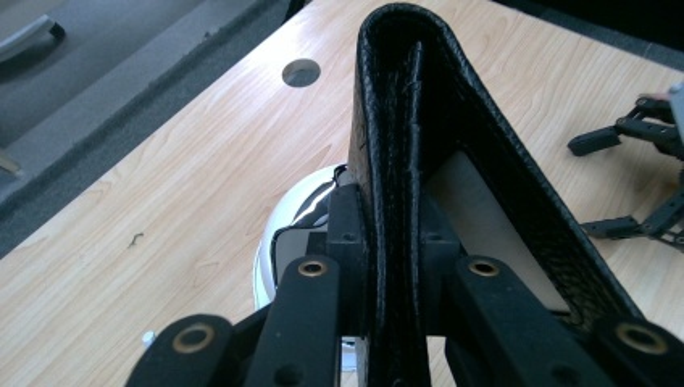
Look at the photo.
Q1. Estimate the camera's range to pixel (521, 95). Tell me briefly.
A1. 398 mm.

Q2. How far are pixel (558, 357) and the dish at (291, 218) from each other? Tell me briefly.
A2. Around 187 mm, point to point.

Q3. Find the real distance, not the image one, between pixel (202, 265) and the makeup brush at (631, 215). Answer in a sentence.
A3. The camera can't see the makeup brush from here.

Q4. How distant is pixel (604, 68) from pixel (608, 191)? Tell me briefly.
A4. Close to 165 mm.

